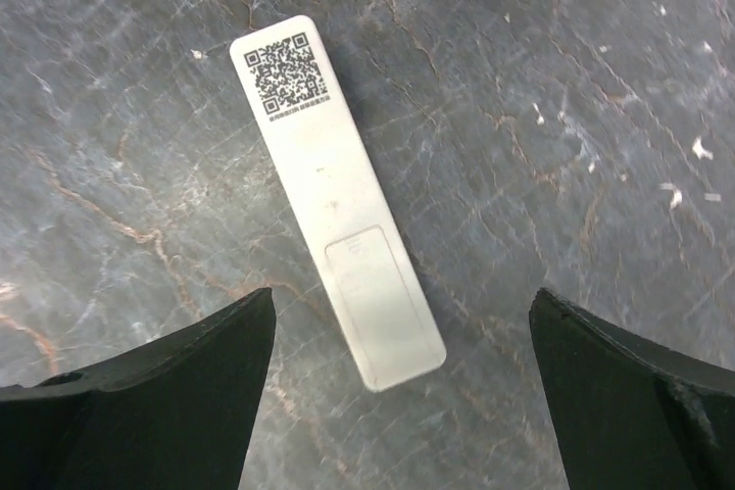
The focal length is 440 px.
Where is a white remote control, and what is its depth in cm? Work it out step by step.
Pixel: (281, 61)
Endpoints: (267, 28), (409, 378)
Size in pixels = √((409 − 267)² + (378 − 28)²) = 378 px
True size ≈ 14.7 cm
Depth = focal length × true size / size in pixels = 440 × 14.7 / 378 = 17.1 cm
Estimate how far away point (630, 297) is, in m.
0.200
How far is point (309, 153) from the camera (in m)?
0.171
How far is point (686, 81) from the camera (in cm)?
19.8
